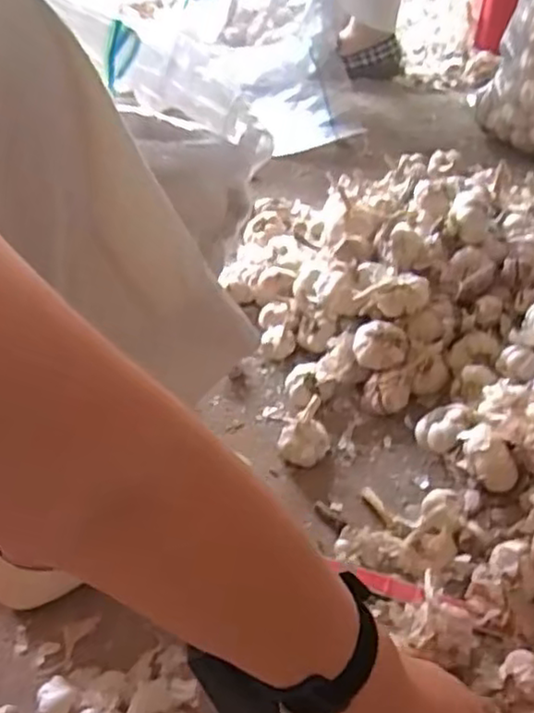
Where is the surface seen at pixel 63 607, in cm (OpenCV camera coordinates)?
(-17.6, 22.1, 60.1)

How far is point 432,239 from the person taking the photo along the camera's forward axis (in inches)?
30.52

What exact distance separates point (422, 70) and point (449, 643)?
50.03 inches

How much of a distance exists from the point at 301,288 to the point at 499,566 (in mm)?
408

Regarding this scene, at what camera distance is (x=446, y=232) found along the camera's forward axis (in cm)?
77.1

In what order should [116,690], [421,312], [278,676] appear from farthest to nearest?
[421,312]
[116,690]
[278,676]

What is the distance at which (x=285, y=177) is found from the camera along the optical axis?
3.778 feet

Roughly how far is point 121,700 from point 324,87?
3.752 feet

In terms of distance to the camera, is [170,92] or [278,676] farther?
[170,92]

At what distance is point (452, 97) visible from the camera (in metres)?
1.319

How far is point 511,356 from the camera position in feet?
2.247

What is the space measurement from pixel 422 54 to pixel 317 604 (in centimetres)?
139.3

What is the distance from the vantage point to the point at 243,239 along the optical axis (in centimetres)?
97.6

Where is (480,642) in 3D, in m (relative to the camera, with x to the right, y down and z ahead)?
(0.182, 0.243, 0.538)

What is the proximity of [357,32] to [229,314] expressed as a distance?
1.119 m

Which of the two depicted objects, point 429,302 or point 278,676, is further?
point 429,302

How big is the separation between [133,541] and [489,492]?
1.505 ft

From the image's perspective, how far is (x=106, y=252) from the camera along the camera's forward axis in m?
0.409

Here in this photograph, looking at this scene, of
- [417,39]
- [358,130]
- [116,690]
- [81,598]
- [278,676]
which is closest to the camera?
[278,676]

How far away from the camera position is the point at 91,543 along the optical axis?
26.8cm

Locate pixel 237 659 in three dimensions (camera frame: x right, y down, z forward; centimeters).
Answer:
(-1.4, 15.4, 33.4)

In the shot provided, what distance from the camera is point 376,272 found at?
0.767 meters

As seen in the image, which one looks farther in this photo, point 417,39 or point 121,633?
point 417,39
